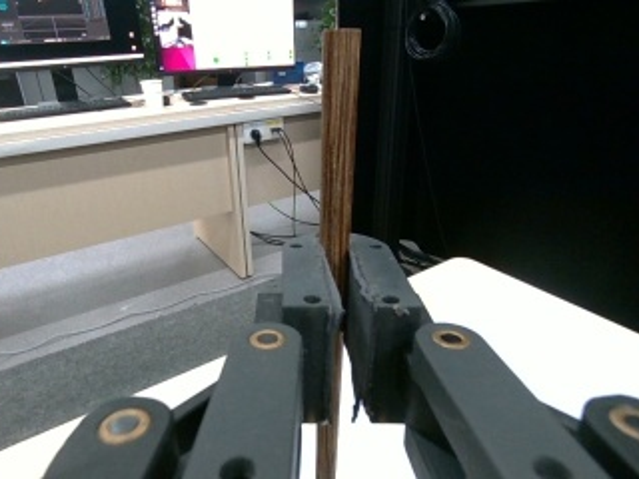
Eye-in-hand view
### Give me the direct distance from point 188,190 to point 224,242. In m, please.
roughly 0.42 metres

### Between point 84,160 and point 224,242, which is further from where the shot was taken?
point 224,242

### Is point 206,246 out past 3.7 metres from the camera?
no

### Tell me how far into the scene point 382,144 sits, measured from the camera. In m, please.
roughly 1.57 metres

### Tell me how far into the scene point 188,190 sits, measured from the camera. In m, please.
roughly 1.62 metres

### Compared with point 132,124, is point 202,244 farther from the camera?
yes

